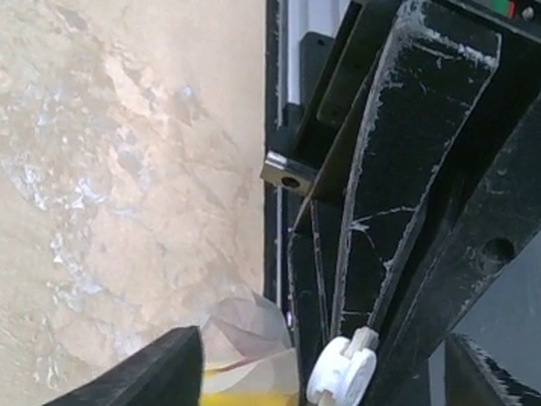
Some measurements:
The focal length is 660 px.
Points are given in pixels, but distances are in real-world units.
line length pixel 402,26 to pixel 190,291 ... 334 mm
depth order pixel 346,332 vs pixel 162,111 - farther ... pixel 162,111
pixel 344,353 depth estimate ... 149 mm
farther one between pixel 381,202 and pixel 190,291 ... pixel 190,291
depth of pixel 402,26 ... 126 mm
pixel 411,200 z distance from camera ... 144 mm
